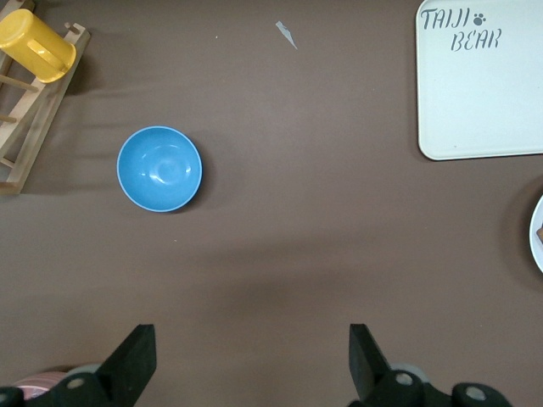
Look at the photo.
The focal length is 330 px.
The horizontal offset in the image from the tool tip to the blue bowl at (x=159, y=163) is eighteen centimetres to the left.
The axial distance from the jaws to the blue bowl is thirty-nine centimetres.
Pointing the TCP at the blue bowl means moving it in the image up.
